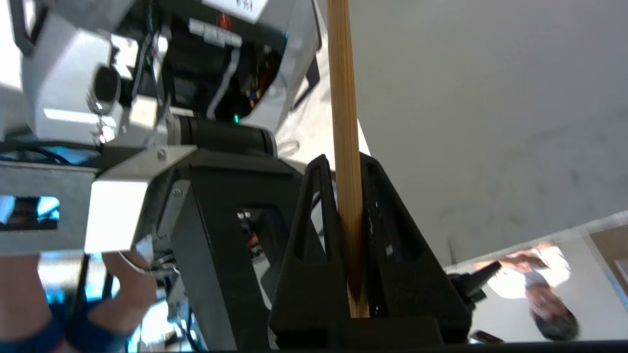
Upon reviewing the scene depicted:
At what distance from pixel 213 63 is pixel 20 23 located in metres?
0.32

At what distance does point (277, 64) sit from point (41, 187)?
52.3 centimetres

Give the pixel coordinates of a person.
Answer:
(544,294)

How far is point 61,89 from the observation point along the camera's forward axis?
0.63 meters

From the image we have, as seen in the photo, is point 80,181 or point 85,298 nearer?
point 80,181

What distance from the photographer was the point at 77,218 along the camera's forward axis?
36.2cm

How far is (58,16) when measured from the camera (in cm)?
52.1

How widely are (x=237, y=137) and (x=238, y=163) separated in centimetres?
9.4

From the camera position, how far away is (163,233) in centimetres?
44.5

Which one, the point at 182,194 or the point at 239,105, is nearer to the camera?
the point at 182,194

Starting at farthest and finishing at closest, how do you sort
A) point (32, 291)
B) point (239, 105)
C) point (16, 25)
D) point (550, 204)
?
point (32, 291)
point (239, 105)
point (16, 25)
point (550, 204)

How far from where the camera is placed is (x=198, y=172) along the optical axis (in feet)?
1.31

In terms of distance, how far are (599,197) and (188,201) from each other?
1.253ft

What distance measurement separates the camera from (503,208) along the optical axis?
134 mm

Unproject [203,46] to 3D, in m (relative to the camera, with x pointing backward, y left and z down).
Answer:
(-0.671, 0.237, -0.287)

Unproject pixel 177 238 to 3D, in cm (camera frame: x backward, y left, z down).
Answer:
(-42.7, 18.6, 7.7)

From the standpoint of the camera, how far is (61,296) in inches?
49.08

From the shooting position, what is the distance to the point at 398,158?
0.550ft
